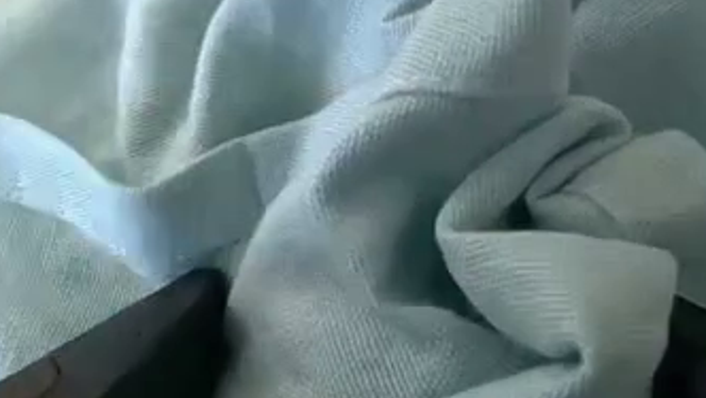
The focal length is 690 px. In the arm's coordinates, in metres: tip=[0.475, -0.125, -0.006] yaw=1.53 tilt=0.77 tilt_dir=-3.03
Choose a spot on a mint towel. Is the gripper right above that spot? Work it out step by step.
Mint towel: at (519, 286)
Spot straight below the gripper: (415, 305)
Error right in the picture ≈ 0.014 m
Error up in the picture ≈ -0.005 m (as if seen from straight overhead; perspective puts the point's pixel above the landing spot)
Picture right, in the arm's axes = (cos(yaw), sin(yaw)) = (cos(1.53), sin(1.53)) = (0.041, 0.999)
Picture up, in the arm's axes = (-sin(yaw), cos(yaw)) = (-0.999, 0.041)
Move = error right × picture right + error up × picture up = 0.014 × (0.041, 0.999) + (-0.005) × (-0.999, 0.041) = (0.006, 0.014) m
Target = tip + move = (0.475, -0.125) + (0.006, 0.014) = (0.481, -0.111) m
Distance to move = √(0.006² + 0.014²) = 0.015 m
Lined up (within 0.02 m)? 0.015 < 0.02, so yes
